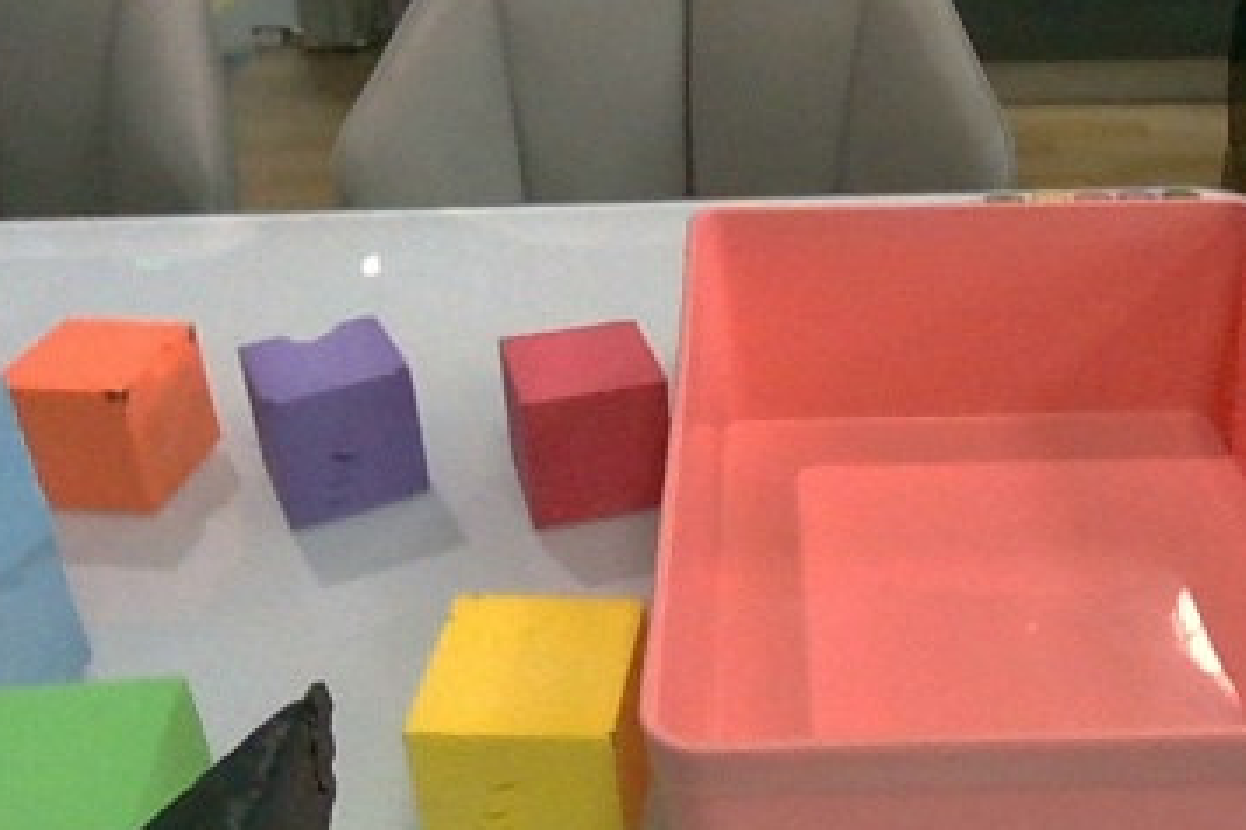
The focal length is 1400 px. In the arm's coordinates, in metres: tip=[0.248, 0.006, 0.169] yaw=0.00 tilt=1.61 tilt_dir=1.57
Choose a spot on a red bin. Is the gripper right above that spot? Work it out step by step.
Red bin: at (1090, 810)
Where the gripper would land: below the image
Offset right in the image ~ 0.069 m
Offset up in the image ~ 0.169 m
Image right, in the arm's axes = (cos(yaw), sin(yaw)) = (cos(0.00), sin(0.00)) = (1.000, 0.000)
Image up, in the arm's axes = (-sin(yaw), cos(yaw)) = (0.000, 1.000)
Move = offset right * image right + offset up * image up = 0.069 * (1.000, 0.000) + 0.169 * (0.000, 1.000) = (0.069, 0.169) m
Target = tip + move = (0.248, 0.006) + (0.069, 0.169) = (0.317, 0.175) m
Length of the move = sqrt(0.069**2 + 0.169**2) = 0.183 m
Lined up (within 0.02 m)? 0.183 >= 0.02, so no
